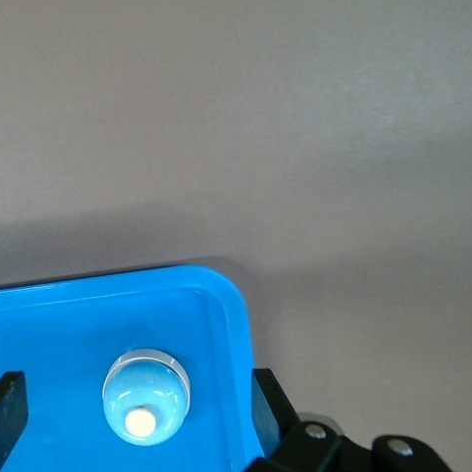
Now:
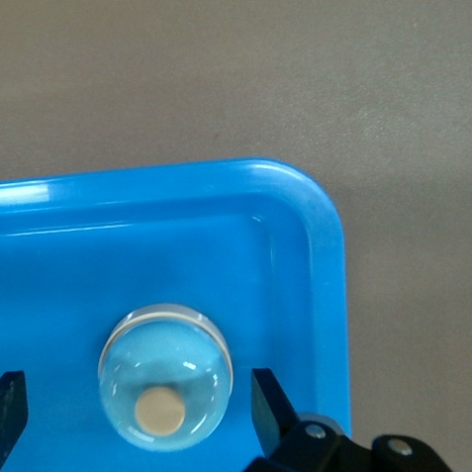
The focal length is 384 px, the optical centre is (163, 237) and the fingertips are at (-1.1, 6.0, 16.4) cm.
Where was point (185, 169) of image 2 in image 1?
[147, 274]
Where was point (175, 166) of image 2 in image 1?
[140, 272]
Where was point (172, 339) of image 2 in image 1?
[147, 375]
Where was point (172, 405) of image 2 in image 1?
[149, 417]
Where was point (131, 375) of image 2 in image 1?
[122, 399]
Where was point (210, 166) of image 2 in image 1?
[161, 271]
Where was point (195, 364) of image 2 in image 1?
[162, 391]
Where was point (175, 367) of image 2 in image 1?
[149, 394]
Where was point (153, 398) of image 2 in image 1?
[136, 413]
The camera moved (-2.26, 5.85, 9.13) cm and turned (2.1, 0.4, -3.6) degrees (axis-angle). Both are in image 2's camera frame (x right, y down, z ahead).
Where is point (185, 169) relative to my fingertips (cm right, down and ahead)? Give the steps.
Match in image 1: (147, 274)
Lens distortion: small
With the camera's turn undone = (147, 274) rotated by (-2.1, -0.4, 3.6) degrees = (141, 287)
Shift in y = 287 - 169 = 118 px
Pixels from centre = 287 - 237 = 50 px
Depth = (focal length * move down - pixels from centre * move ahead) / shift = (384 * 5.85 - 50 * 9.13) / 118 = (2246.4 - 456.5) / 118 = 1789.9 / 118 = 15.2 cm
Right of the camera = (x - centre x) * depth / focal length = (185 - 163) * 15.2 / 384 = 0.9 cm
Down from the camera = (y - centre y) * depth / focal length = (169 - 237) * 15.2 / 384 = -2.7 cm
Offset = (right, down, depth) - fingertips = (0.9, -2.7, 15.2) - (-1.1, 6.0, 16.4) = (2.0, -8.7, -1.2) cm
Between the fingers? no
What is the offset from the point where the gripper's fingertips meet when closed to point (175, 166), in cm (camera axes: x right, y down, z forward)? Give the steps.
Match in image 1: (140, 272)
Lens distortion: small
With the camera's turn undone = (140, 272) rotated by (-2.1, -0.4, 3.6) degrees = (135, 285)
Shift in y = 285 - 166 = 119 px
Pixels from centre = 285 - 237 = 48 px
Depth = (focal length * move down - pixels from centre * move ahead) / shift = (384 * 5.85 - 48 * 9.13) / 119 = (2246.4 - 438.24) / 119 = 1808.16 / 119 = 15.2 cm
Right of the camera = (x - centre x) * depth / focal length = (175 - 163) * 15.2 / 384 = 0.5 cm
Down from the camera = (y - centre y) * depth / focal length = (166 - 237) * 15.2 / 384 = -2.8 cm
Offset = (right, down, depth) - fingertips = (0.5, -2.8, 15.2) - (-1.1, 6.0, 16.4) = (1.6, -8.8, -1.2) cm
Between the fingers? no
